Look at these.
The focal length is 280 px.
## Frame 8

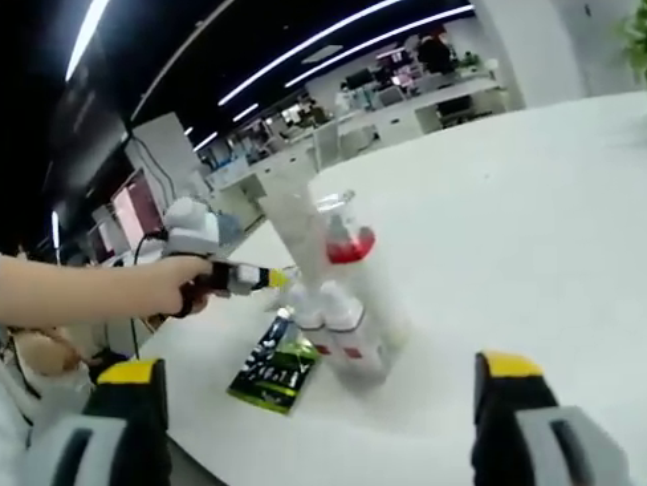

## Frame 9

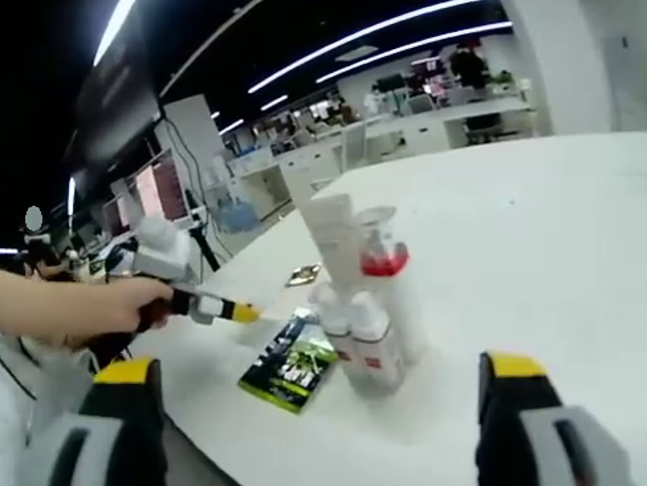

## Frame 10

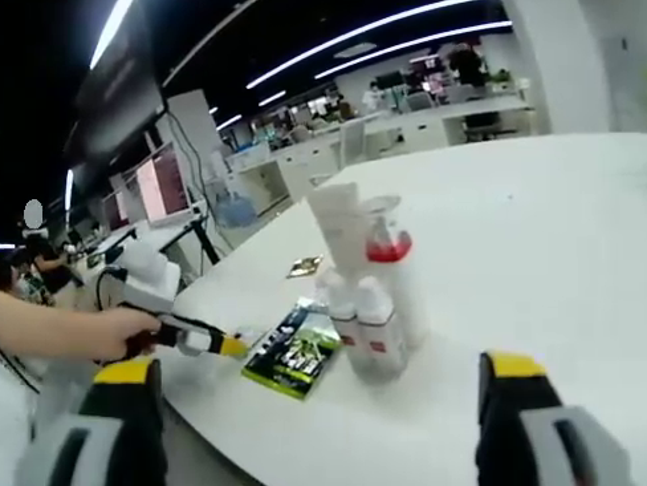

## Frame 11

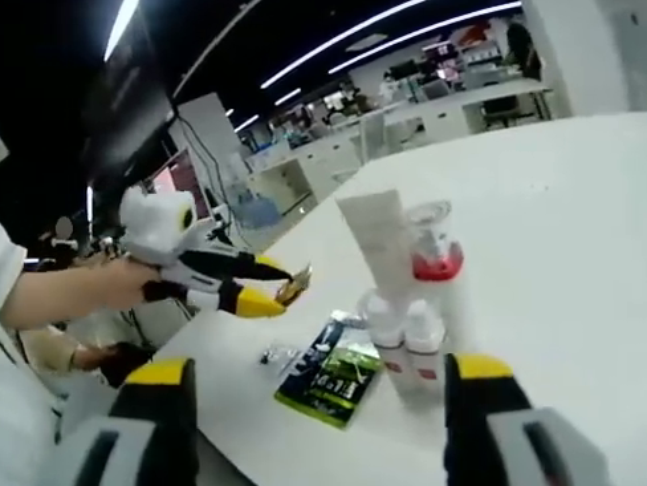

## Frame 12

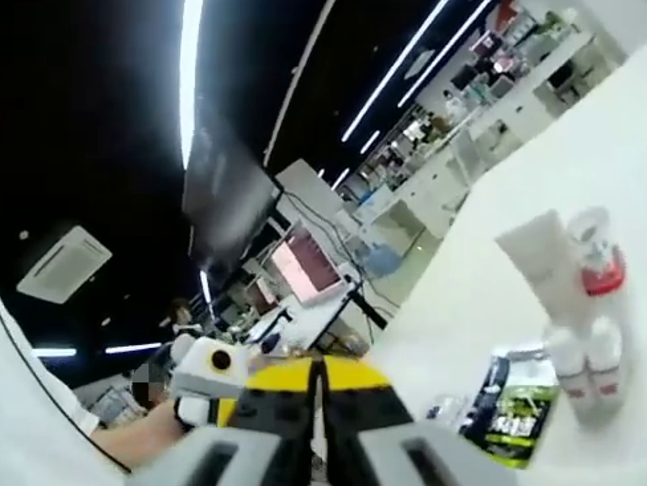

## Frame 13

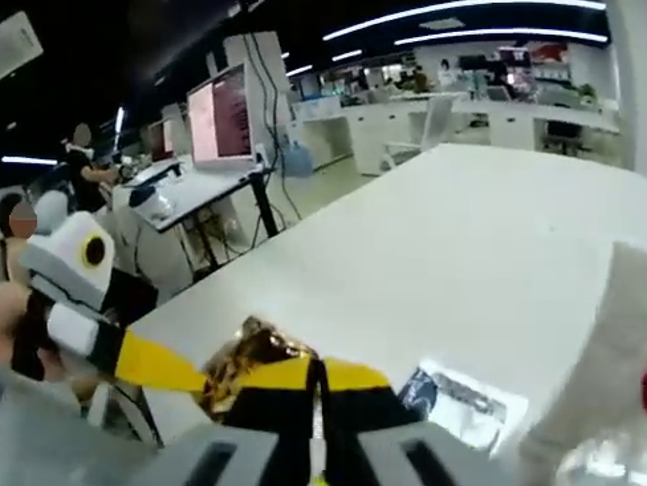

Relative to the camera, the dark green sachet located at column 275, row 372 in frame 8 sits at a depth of 30.8 centimeters.
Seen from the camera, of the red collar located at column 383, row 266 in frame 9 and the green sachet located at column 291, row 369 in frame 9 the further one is the green sachet.
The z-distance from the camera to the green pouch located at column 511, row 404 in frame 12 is 21.8 centimeters.
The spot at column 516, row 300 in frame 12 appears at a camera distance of 35.9 centimeters.
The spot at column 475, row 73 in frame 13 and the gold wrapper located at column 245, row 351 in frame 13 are 505.5 centimeters apart.
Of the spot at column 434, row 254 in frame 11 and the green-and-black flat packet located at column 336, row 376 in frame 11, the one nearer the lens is the spot at column 434, row 254 in frame 11.
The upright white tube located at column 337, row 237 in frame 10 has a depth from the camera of 27.7 centimeters.
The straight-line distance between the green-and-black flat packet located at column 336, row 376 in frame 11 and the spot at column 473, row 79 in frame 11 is 397.8 centimeters.
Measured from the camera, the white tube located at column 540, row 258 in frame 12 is 16.4 centimeters away.
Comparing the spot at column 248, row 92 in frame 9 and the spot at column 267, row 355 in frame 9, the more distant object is the spot at column 248, row 92 in frame 9.
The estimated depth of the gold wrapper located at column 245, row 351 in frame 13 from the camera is 12.7 centimeters.
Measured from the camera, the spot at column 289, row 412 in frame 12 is 6.9 centimeters away.
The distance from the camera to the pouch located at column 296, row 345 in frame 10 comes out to 34.7 centimeters.
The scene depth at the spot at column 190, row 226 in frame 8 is 32.0 centimeters.
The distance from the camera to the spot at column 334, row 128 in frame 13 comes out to 365.3 centimeters.
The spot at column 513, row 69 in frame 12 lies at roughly 273.8 centimeters from the camera.
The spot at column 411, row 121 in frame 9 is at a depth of 250.8 centimeters.
